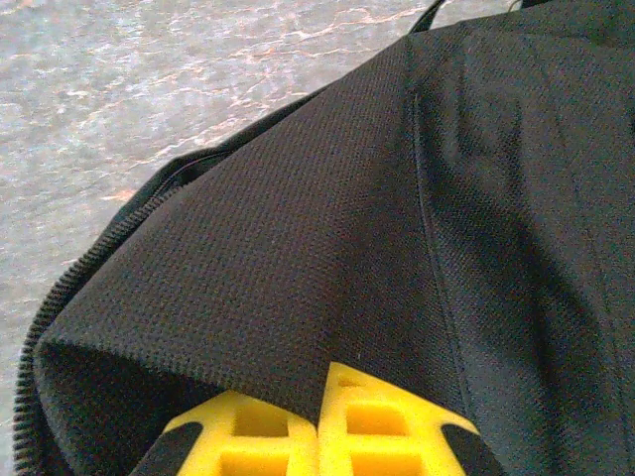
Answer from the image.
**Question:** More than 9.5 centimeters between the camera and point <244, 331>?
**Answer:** No.

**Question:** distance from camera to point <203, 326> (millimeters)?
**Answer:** The camera is 67 millimeters from point <203, 326>.

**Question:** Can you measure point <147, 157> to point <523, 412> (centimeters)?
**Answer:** My estimate is 33.5 centimeters.

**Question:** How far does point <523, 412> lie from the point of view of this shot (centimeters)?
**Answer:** Roughly 16.4 centimeters.

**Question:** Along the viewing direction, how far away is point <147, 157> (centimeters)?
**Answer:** Close to 34.5 centimeters.

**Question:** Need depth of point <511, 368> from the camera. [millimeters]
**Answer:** Close to 169 millimeters.

